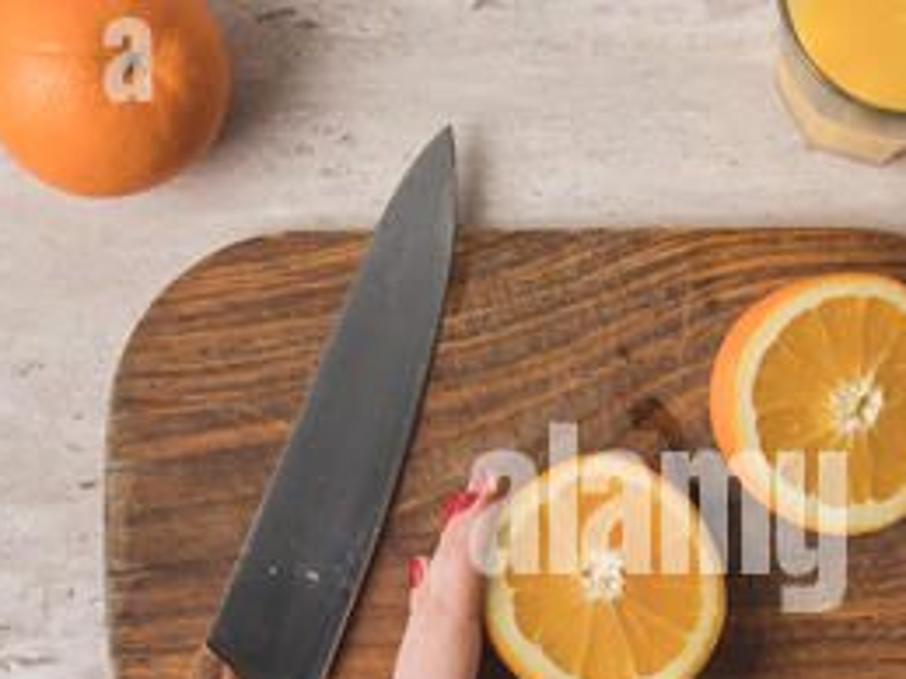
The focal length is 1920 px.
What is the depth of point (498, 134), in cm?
66.6
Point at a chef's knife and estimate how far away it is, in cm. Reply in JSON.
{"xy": [292, 558], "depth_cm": 64.1}
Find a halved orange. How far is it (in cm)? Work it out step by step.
Location: (837, 400)
Endpoints: (816, 526), (862, 274)
Size in pixels = √((862 - 816)² + (526 - 274)²) = 256 px
Physical size ≈ 8.2 cm
Distance from the camera = focal length × physical size / size in pixels = 1920 × 8.2 / 256 = 61.5 cm
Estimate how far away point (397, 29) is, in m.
0.67
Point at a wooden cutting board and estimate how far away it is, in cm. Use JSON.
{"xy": [620, 390], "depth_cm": 65.6}
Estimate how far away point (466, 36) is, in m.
0.67
